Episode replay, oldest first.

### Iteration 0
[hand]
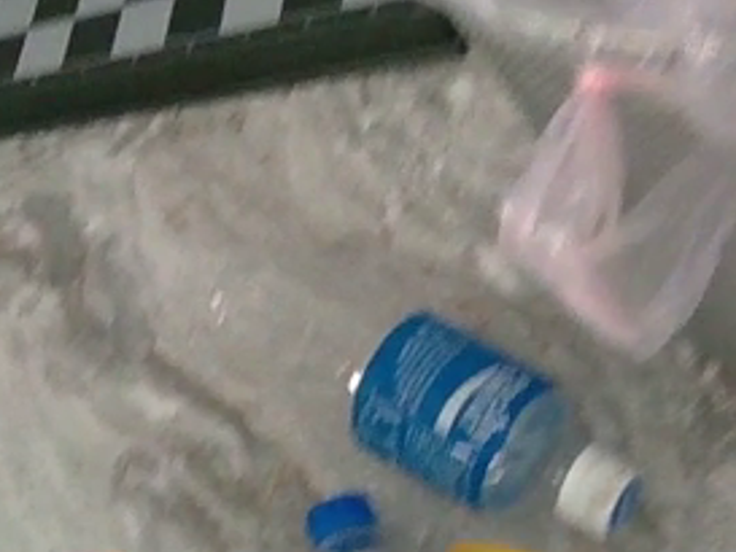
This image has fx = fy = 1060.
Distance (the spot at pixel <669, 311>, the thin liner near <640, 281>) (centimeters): 0.8

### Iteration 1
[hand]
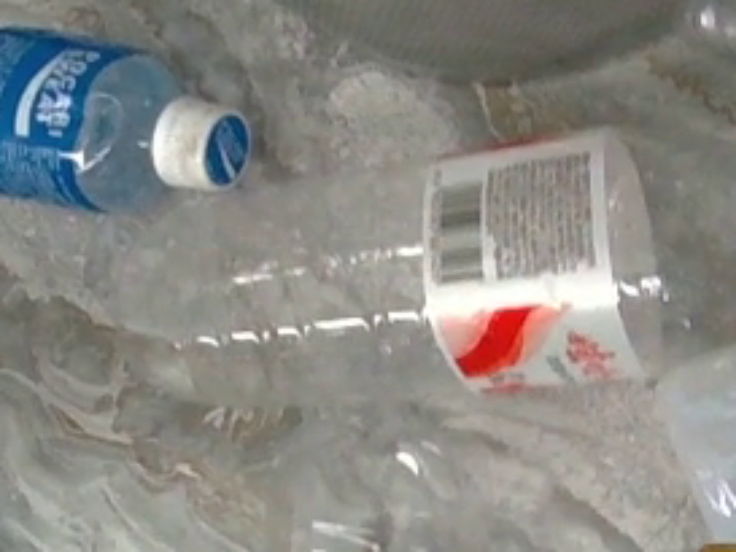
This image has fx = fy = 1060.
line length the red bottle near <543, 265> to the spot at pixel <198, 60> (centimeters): 19.5
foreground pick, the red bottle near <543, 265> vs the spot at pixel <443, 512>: red bottle near <543, 265>
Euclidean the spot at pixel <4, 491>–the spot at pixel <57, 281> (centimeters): 8.6
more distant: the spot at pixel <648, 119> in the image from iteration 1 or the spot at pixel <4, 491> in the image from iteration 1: spot at pixel <4, 491> in the image from iteration 1
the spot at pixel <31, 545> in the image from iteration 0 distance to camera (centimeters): 55.3

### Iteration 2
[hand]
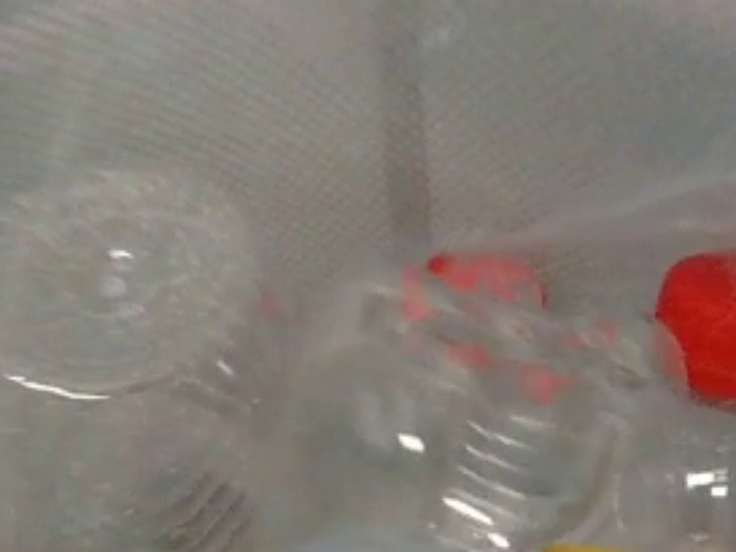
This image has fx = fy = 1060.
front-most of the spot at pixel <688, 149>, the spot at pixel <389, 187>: spot at pixel <688, 149>

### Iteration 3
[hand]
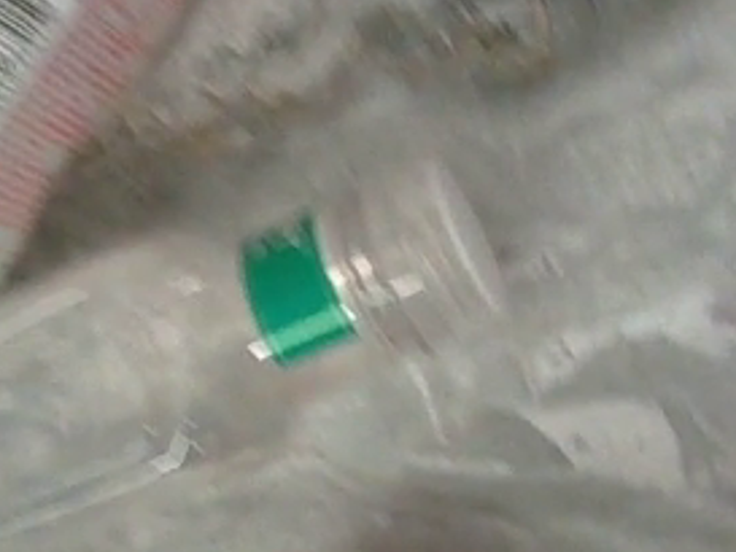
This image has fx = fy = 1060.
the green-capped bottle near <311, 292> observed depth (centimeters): 21.9

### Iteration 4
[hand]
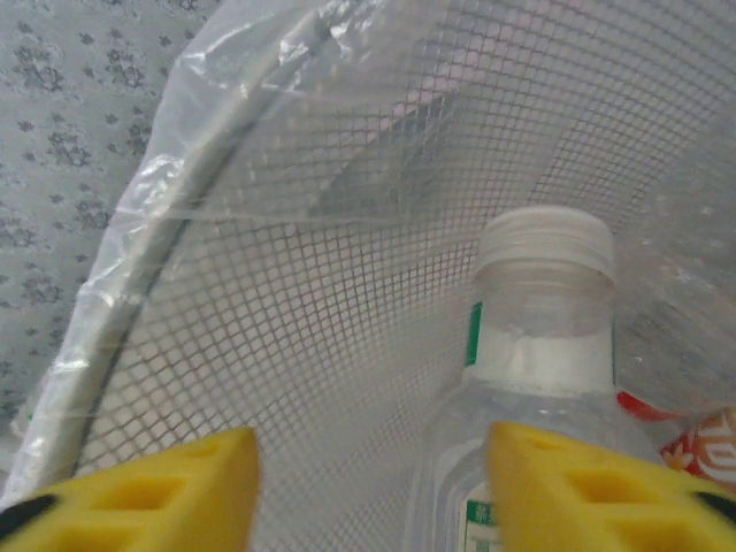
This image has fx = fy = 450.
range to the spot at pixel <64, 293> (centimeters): 59.0
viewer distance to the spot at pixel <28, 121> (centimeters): 48.3

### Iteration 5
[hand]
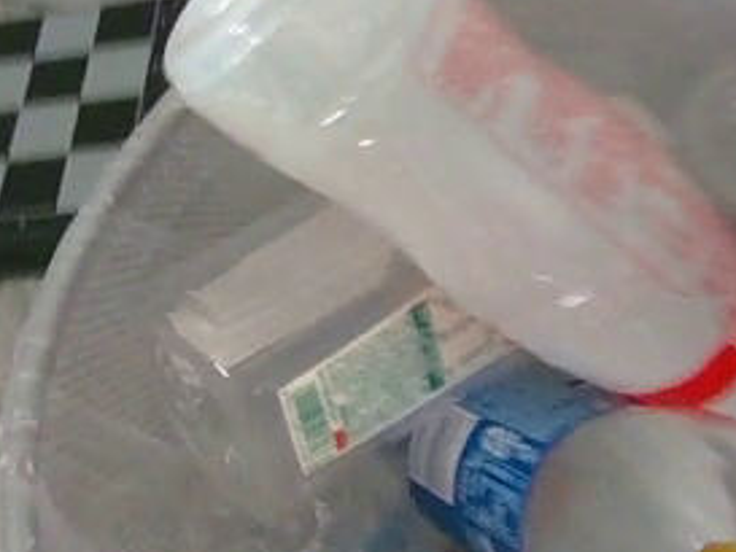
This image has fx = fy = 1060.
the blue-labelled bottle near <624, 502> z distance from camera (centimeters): 24.1
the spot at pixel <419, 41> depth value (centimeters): 19.7
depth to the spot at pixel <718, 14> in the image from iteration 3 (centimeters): 24.6
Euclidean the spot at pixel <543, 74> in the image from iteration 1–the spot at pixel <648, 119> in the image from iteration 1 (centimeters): 3.6
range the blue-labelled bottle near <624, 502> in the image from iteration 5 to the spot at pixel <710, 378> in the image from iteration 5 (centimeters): 3.5
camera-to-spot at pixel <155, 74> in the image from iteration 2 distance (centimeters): 19.8
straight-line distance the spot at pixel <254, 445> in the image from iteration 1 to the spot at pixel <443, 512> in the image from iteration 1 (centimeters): 7.2
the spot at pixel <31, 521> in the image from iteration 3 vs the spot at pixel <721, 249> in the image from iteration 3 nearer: spot at pixel <721, 249> in the image from iteration 3
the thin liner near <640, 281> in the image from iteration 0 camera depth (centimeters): 21.3
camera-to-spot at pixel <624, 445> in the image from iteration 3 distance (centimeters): 24.9
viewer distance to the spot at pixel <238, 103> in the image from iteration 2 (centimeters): 20.5
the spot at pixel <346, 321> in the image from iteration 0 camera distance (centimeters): 53.6
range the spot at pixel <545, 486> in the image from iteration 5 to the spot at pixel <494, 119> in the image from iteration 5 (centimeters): 9.2
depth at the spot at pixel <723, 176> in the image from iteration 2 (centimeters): 17.5
